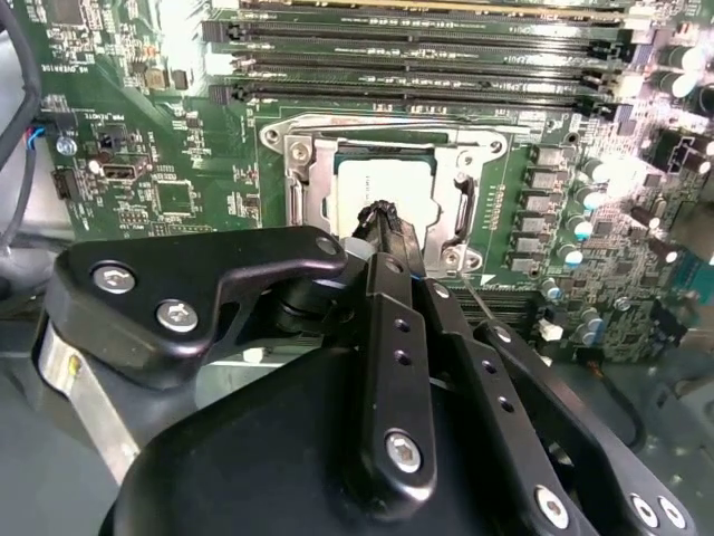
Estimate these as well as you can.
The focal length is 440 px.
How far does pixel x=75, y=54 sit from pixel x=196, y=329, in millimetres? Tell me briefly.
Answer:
The segment joining pixel x=196, y=329 and pixel x=75, y=54 has a length of 158 mm.
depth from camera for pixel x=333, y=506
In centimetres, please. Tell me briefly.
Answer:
Pixel x=333, y=506 sits 6.1 cm from the camera.
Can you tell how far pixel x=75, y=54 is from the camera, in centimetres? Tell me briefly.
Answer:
The depth of pixel x=75, y=54 is 17.0 cm.
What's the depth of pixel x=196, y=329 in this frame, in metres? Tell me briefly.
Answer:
Pixel x=196, y=329 has a depth from the camera of 0.074 m.
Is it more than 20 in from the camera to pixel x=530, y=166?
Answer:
No.
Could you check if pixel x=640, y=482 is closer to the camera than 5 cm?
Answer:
No.
